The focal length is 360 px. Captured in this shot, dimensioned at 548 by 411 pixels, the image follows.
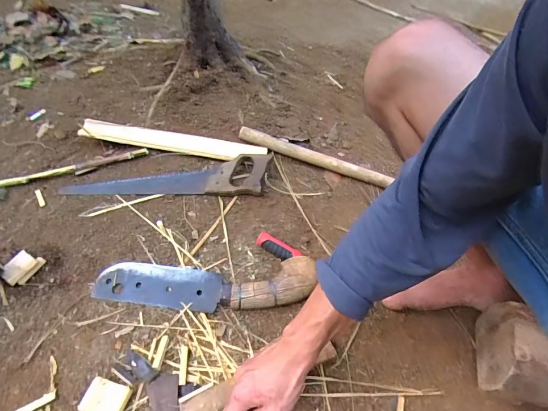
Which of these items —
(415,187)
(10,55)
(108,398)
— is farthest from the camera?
(10,55)

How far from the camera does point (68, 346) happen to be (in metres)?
0.548

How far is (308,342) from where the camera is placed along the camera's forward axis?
422 millimetres

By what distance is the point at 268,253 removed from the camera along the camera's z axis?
26.02 inches

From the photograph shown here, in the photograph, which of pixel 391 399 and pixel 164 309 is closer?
pixel 391 399

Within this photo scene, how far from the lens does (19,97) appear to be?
909mm

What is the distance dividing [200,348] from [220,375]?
0.052 m

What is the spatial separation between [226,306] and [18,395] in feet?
1.038

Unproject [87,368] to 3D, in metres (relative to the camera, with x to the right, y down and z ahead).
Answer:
(-0.278, 0.242, 0.530)

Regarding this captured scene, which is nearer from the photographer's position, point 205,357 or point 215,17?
point 205,357

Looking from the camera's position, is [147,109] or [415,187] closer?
[415,187]

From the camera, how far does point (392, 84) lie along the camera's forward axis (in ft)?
1.393

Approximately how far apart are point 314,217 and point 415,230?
350 millimetres

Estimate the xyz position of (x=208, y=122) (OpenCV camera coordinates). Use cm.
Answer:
(-15.4, -19.4, 83.7)

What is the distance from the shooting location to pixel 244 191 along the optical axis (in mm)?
730

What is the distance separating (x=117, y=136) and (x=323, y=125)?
0.489m

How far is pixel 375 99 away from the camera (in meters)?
0.458

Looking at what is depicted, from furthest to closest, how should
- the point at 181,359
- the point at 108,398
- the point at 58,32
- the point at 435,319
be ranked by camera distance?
the point at 58,32
the point at 435,319
the point at 181,359
the point at 108,398

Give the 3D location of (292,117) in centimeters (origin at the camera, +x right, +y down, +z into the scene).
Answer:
(4.6, -22.4, 90.7)

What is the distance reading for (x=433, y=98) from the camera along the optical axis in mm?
418

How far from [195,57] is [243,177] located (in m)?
0.345

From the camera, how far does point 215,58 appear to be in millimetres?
885

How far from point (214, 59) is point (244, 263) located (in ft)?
1.738
